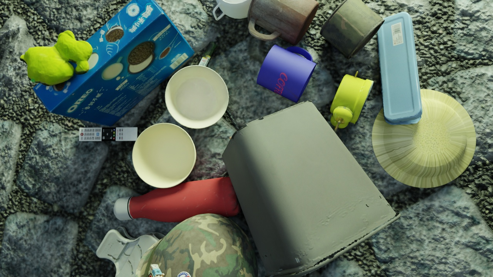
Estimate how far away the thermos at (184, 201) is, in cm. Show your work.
Opposite edges: (113, 209), (236, 196)
True span across the line of sight ≈ 23.3 cm
Apparent span = √((236 − 113)² + (209 − 196)²) = 124 px
Focal length ≈ 350 px
Depth = focal length × true span / apparent span = 350 × 23.3 / 124 = 65.8 cm
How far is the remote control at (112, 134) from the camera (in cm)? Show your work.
Opposite edges: (79, 134), (137, 134)
True span across the line of sight ≈ 11.9 cm
Apparent span = 137 − 79 = 58 px
Depth = focal length × true span / apparent span = 350 × 11.9 / 58 = 71.8 cm
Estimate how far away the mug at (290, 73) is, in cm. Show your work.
Opposite edges: (298, 47), (275, 93)
True span across the line of sight ≈ 9.7 cm
Apparent span = √((298 − 275)² + (93 − 47)²) = 51 px
Depth = focal length × true span / apparent span = 350 × 9.7 / 51 = 66.6 cm
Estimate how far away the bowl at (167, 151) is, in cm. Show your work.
Opposite edges: (164, 123), (164, 188)
True span across the line of sight ≈ 12.5 cm
Apparent span = 188 − 123 = 65 px
Depth = focal length × true span / apparent span = 350 × 12.5 / 65 = 67.3 cm
